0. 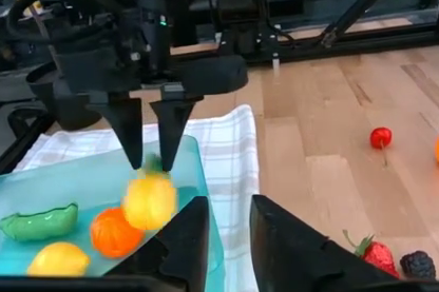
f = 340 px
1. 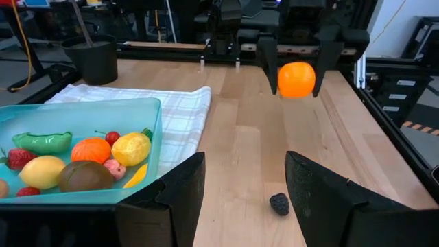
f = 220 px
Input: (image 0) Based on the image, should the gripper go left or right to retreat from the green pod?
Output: right
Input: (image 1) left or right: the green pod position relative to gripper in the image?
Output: left
